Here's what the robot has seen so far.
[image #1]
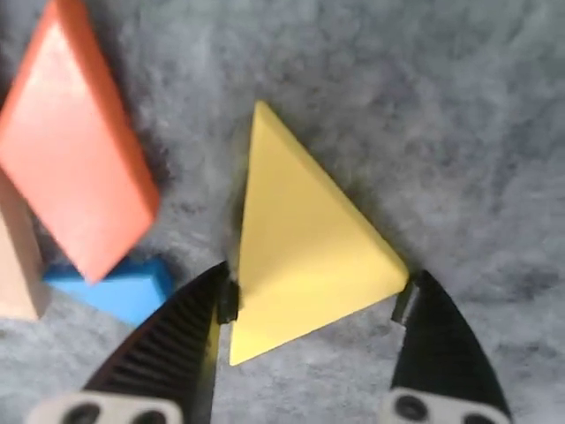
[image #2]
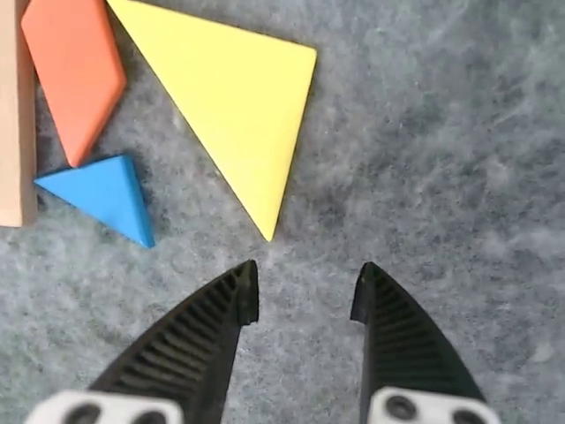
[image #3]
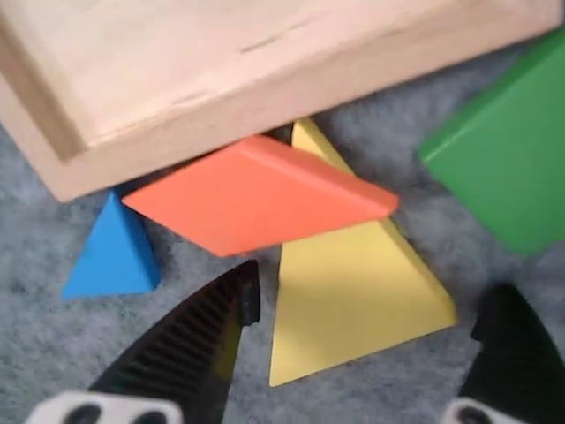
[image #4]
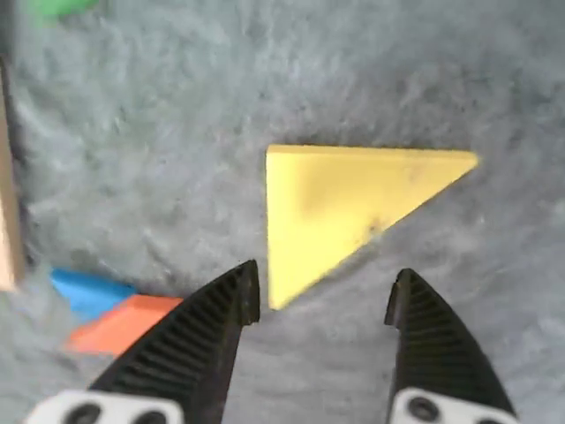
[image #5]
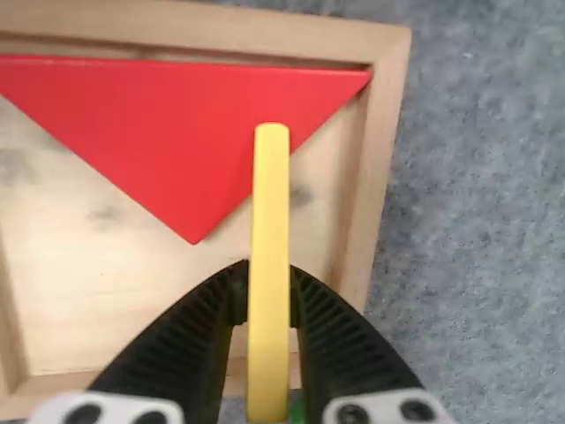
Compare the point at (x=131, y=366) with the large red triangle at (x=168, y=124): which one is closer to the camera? point at (x=131, y=366)
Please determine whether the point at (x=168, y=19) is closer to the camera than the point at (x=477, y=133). yep
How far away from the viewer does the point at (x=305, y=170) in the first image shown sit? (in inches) 3.5
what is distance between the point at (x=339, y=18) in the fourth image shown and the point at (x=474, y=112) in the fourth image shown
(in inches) 2.3
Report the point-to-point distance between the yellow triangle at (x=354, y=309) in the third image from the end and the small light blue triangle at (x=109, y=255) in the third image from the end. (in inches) 2.9
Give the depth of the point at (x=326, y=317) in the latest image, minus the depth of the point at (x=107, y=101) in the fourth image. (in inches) -1.5
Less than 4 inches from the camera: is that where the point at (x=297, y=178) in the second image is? nope
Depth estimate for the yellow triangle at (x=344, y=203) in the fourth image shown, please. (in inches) 5.8
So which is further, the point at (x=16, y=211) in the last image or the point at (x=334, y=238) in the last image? point at (x=334, y=238) in the last image
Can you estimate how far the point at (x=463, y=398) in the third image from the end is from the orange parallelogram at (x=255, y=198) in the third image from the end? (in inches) 2.4
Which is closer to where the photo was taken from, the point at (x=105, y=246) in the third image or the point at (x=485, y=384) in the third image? point at (x=485, y=384) in the third image
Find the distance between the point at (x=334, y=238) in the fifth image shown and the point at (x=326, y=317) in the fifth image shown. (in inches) 2.1
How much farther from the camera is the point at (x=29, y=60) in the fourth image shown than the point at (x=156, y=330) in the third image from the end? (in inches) 1.7
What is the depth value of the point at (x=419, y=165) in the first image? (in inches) 3.7
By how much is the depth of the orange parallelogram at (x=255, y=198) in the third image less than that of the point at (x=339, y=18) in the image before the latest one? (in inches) 1.2
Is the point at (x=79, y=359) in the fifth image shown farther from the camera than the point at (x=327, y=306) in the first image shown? yep
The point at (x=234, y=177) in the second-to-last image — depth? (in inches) 6.1
